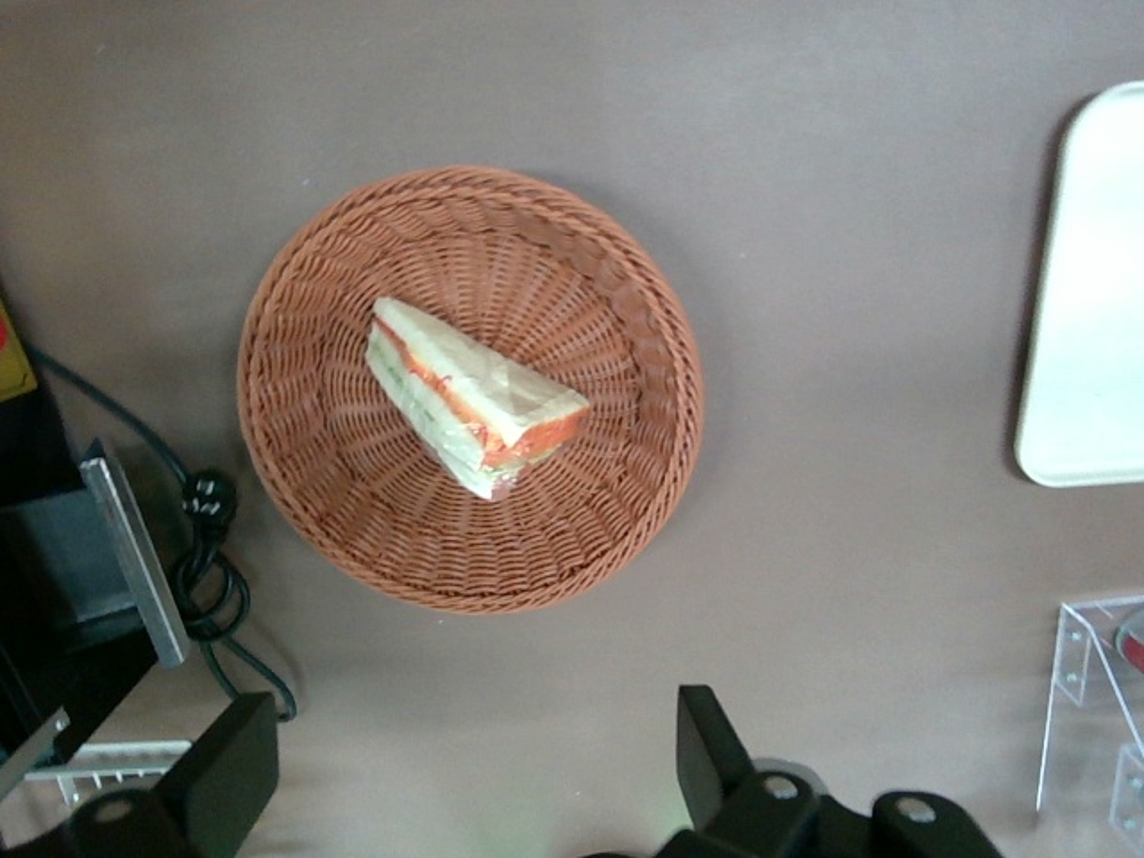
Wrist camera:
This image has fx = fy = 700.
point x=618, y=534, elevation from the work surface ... 0.046 m.
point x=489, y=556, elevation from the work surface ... 0.034 m.
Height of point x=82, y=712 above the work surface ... 0.103 m.
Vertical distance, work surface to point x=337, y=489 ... 0.030 m.
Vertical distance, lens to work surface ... 0.471 m.
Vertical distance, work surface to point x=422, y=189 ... 0.046 m.
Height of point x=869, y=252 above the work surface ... 0.000 m.
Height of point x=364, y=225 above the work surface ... 0.042 m.
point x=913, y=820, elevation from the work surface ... 0.395 m.
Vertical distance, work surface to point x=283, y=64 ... 0.000 m.
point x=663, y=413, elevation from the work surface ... 0.034 m.
